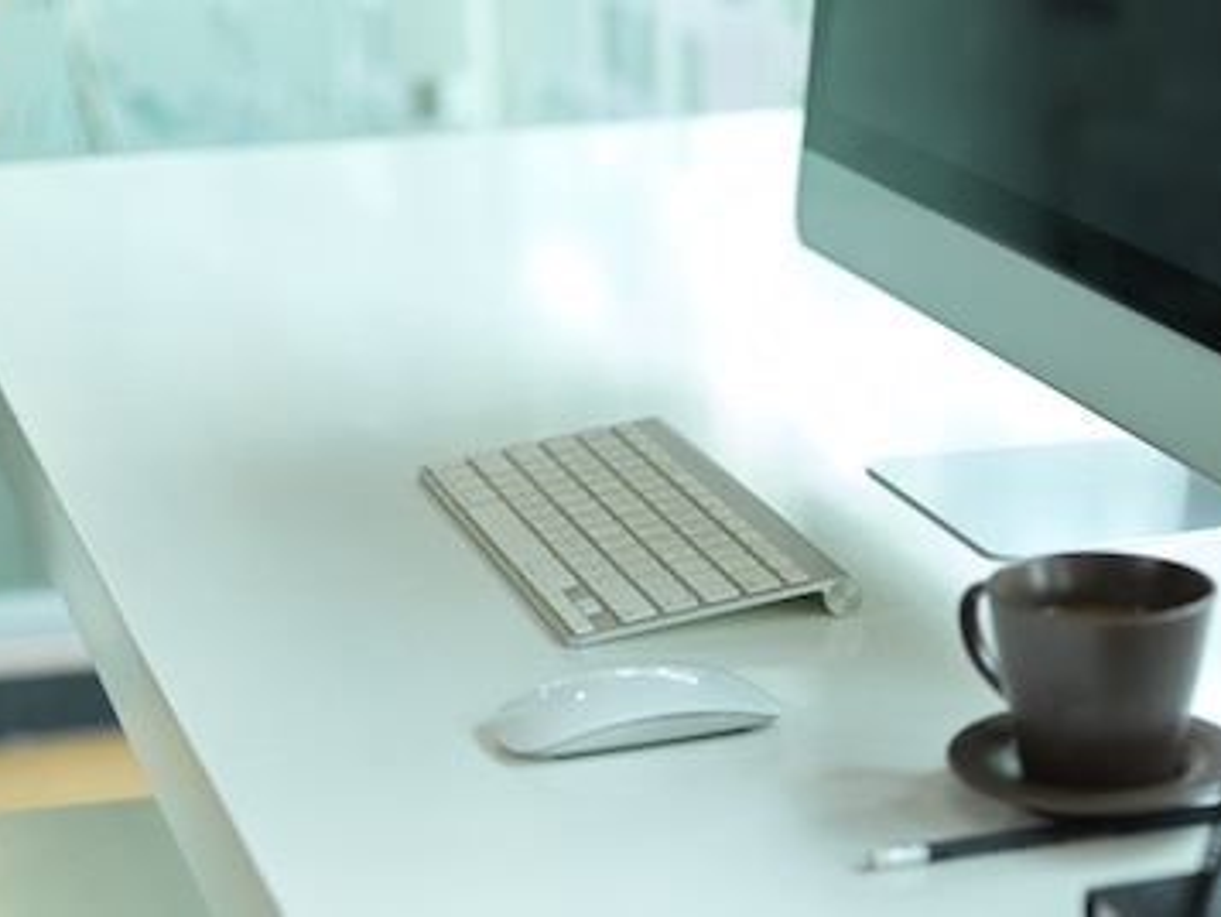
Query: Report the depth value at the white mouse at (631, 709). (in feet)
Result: Around 5.7 feet.
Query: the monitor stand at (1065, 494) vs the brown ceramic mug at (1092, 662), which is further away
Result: The monitor stand.
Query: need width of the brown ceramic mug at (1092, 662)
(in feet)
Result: Around 0.3 feet.
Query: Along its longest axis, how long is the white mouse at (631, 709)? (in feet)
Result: Around 0.4 feet.
